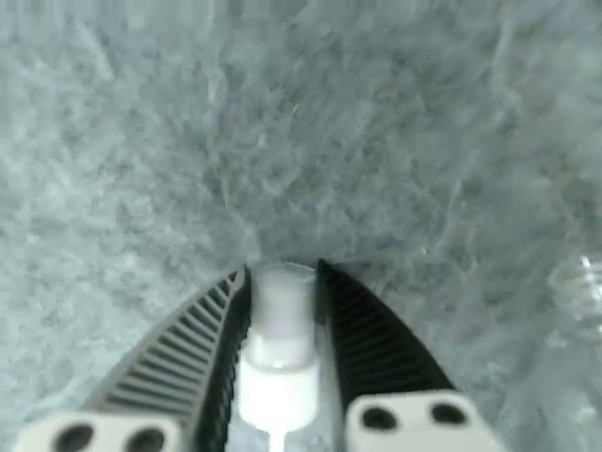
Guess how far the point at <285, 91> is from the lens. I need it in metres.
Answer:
0.11 metres.
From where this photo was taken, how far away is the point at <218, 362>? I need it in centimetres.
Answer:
9 centimetres.
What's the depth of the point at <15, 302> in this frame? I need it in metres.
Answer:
0.14 metres.
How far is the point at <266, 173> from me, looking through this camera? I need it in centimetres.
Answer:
12 centimetres.
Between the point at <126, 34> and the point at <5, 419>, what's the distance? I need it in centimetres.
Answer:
14 centimetres.
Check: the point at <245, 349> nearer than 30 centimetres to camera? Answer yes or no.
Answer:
Yes.
